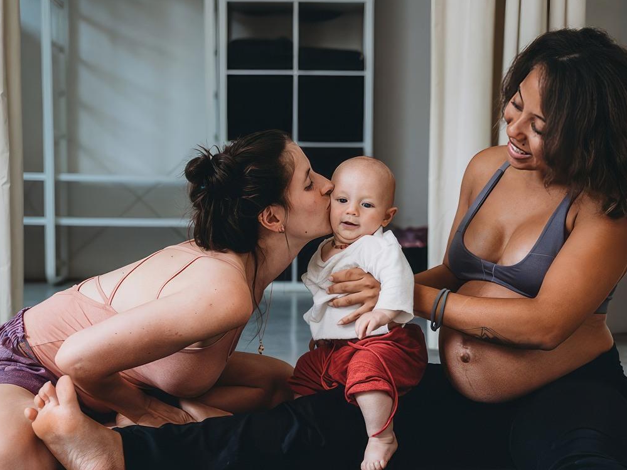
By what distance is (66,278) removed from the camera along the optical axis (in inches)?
197

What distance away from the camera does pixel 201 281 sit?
4.62ft

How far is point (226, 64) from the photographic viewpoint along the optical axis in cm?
435

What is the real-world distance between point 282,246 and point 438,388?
1.71 ft

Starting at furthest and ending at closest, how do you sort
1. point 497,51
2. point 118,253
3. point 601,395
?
point 118,253 > point 497,51 > point 601,395

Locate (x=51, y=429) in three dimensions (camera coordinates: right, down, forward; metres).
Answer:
(-0.51, 0.38, 1.29)

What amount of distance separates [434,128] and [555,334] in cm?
161

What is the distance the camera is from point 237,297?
140 cm

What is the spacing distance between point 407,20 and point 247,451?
155 inches

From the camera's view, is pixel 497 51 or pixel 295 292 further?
pixel 295 292

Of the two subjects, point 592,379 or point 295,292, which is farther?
point 295,292

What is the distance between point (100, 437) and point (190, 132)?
13.0ft

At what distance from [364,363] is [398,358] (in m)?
0.10

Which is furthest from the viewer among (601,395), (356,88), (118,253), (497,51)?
(118,253)

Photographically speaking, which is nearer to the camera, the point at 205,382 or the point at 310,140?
the point at 205,382

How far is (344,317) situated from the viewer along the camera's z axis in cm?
159

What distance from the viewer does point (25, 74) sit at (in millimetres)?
4898

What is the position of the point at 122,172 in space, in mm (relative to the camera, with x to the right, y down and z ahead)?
(-1465, -477, 5112)

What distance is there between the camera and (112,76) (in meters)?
5.00

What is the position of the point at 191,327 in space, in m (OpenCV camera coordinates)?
(-0.25, 0.19, 1.35)

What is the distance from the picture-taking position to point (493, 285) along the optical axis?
1588 mm

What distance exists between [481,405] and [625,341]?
6.46 feet

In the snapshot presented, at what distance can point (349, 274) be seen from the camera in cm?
161
